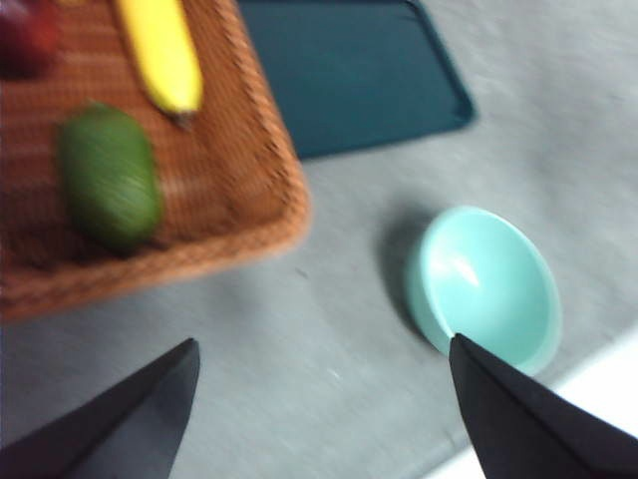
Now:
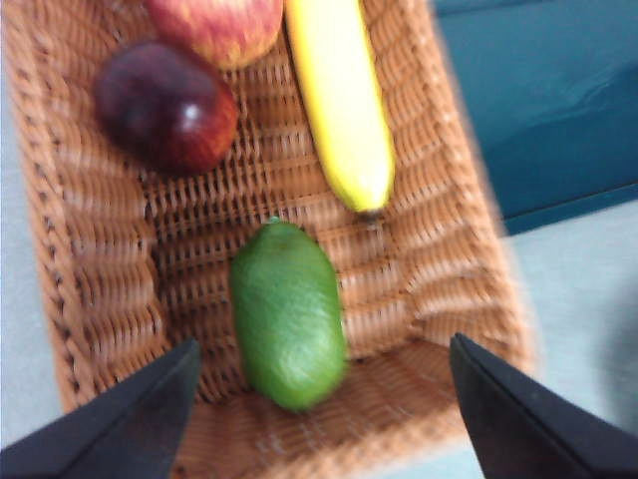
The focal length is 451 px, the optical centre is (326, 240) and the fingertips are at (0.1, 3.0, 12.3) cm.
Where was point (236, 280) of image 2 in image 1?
[66, 135]
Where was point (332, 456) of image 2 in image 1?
[164, 255]
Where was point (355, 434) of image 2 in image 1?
[179, 244]
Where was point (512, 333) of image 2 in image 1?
[292, 188]
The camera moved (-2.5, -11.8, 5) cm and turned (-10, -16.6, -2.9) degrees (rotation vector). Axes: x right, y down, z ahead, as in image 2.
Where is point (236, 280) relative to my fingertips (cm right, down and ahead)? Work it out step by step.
Same point in image 1: (66, 135)
Lens distortion: small
With the camera's turn undone = (66, 135) rotated by (10, 16.6, 2.9) degrees = (217, 55)
Disparity in y = 55 - 280 = -225 px
Pixels from centre = 55 - 240 = -185 px
Depth = (focal length * move down - pixels from centre * move ahead) / disparity = (451 * (-11.8) - (-185) * 5) / (-225) = (-5321.8 - (-925)) / (-225) = -4396.8 / (-225) = 19.5 cm
Right of the camera = (x - centre x) * depth / focal length = (236 - 326) * 19.5 / 451 = -3.9 cm
Down from the camera = (y - centre y) * depth / focal length = (280 - 240) * 19.5 / 451 = 1.7 cm
From the fingertips = (right, down, depth) - fingertips = (-3.9, 1.7, 19.5) - (0.1, 3.0, 12.3) = (-4.0, -1.3, 7.2) cm
Would closing now pinch that exact spot? no
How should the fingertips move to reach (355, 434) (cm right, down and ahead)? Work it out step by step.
Same point in image 1: (179, 244)
Lens distortion: small
With the camera's turn undone = (179, 244) rotated by (10, 16.6, 2.9) degrees = (316, 162)
Disparity in y = 162 - 434 = -272 px
Pixels from centre = 162 - 240 = -78 px
Depth = (focal length * move down - pixels from centre * move ahead) / disparity = (451 * (-11.8) - (-78) * 5) / (-272) = (-5321.8 - (-390)) / (-272) = -4931.8 / (-272) = 18.1 cm
Right of the camera = (x - centre x) * depth / focal length = (355 - 326) * 18.1 / 451 = 1.2 cm
Down from the camera = (y - centre y) * depth / focal length = (434 - 240) * 18.1 / 451 = 7.8 cm
From the fingertips = (right, down, depth) - fingertips = (1.2, 7.8, 18.1) - (0.1, 3.0, 12.3) = (1.1, 4.8, 5.8) cm
Would closing now pinch that exact spot? no
